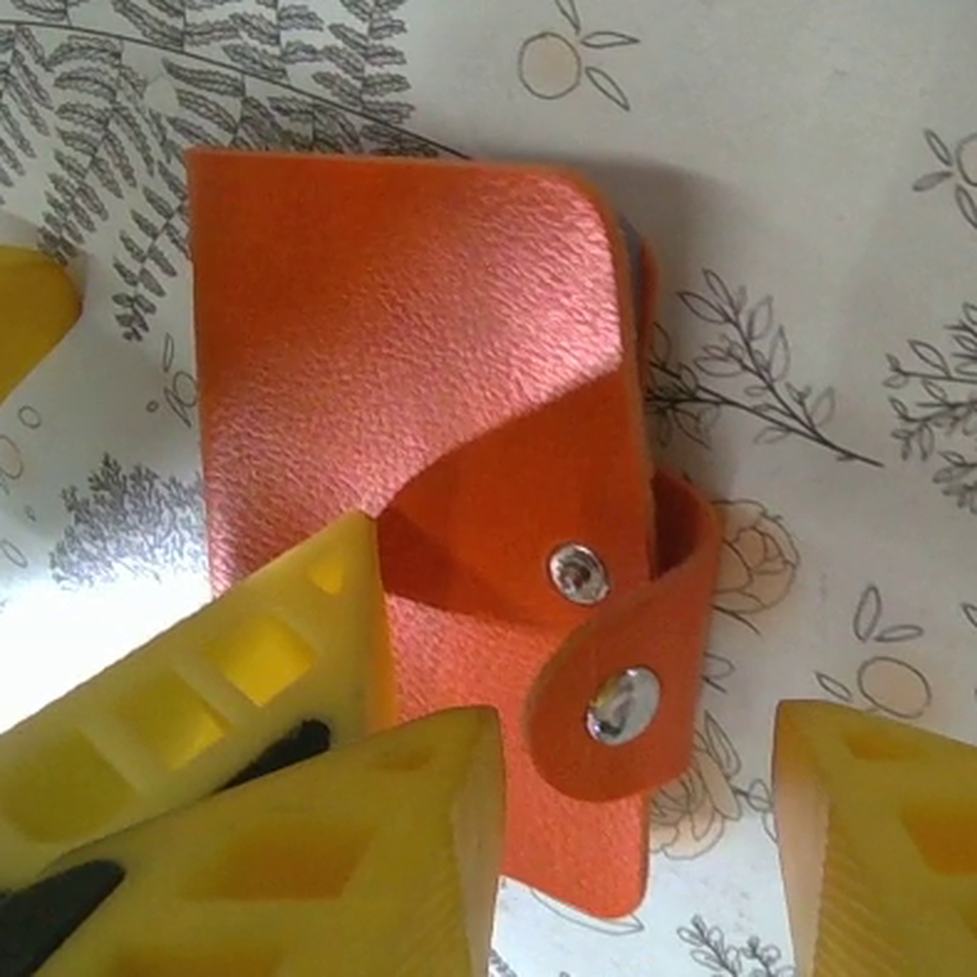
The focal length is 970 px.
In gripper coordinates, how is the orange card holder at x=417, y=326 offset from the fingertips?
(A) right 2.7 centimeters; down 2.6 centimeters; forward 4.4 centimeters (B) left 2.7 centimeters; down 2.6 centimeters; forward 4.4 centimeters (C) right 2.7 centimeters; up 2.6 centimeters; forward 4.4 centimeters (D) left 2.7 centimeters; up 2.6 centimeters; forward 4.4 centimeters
(D)
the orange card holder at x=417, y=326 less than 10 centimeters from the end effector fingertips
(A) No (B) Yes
(B)
